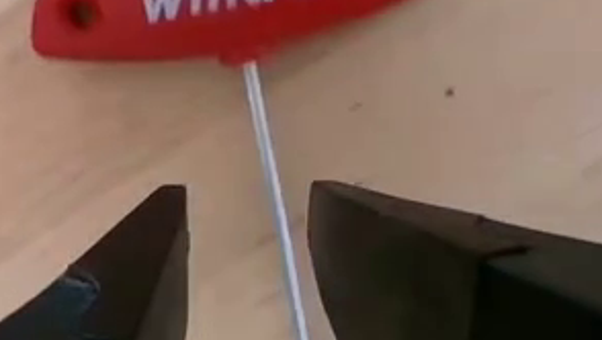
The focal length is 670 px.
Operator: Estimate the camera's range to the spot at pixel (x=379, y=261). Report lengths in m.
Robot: Roughly 0.082 metres from the viewpoint.
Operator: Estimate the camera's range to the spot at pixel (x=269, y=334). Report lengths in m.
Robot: Roughly 0.146 metres from the viewpoint.
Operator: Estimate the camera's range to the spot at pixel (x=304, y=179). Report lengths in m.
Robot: Roughly 0.139 metres from the viewpoint.
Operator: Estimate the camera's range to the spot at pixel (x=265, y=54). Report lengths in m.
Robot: Roughly 0.129 metres from the viewpoint.
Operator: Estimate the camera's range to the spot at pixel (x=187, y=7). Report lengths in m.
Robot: Roughly 0.117 metres from the viewpoint.
